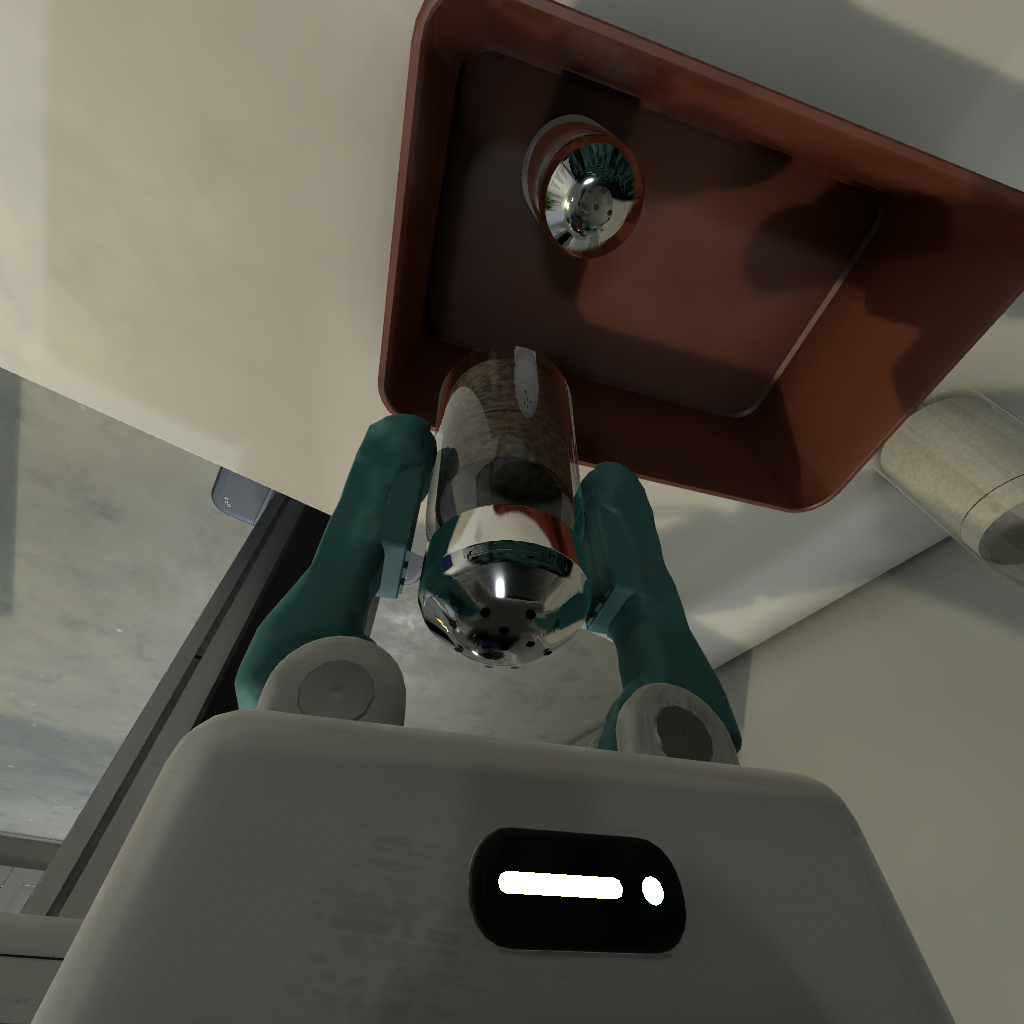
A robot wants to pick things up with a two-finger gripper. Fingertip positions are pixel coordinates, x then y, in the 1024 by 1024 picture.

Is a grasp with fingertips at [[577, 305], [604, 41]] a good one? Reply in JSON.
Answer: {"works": false, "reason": "blocked"}

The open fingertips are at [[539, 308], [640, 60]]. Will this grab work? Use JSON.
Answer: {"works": false, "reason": "blocked"}

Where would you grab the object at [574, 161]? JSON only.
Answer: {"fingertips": [[511, 194], [657, 193]]}

